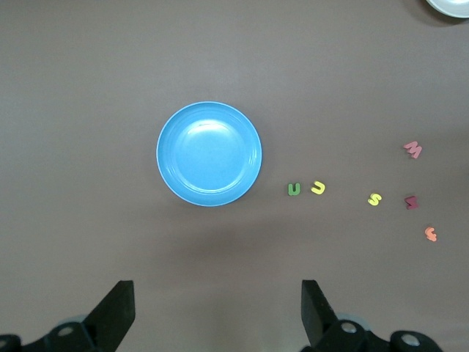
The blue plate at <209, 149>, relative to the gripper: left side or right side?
I'd say left.

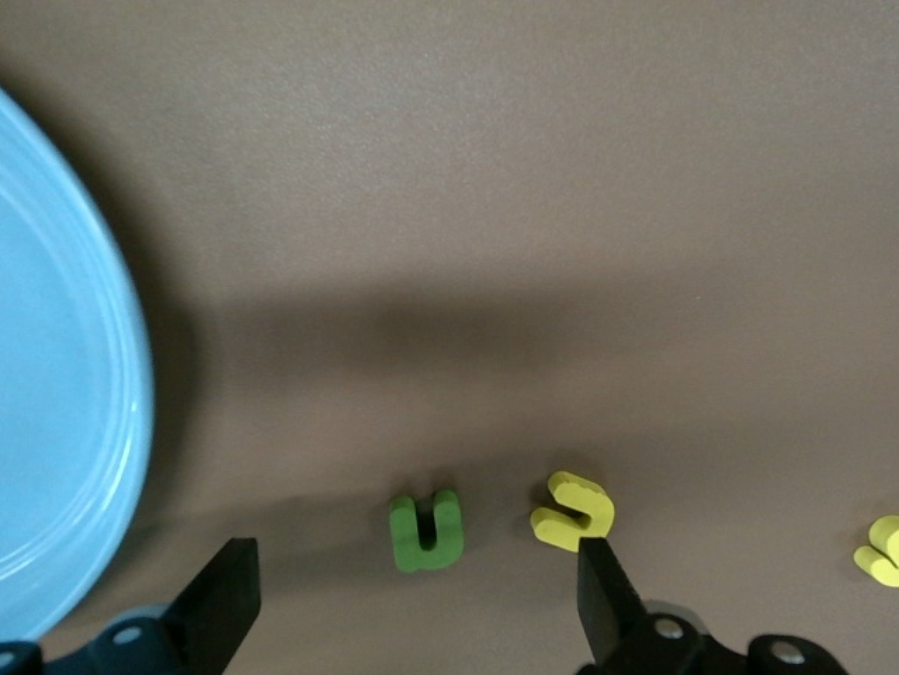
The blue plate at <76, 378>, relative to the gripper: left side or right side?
I'd say left.

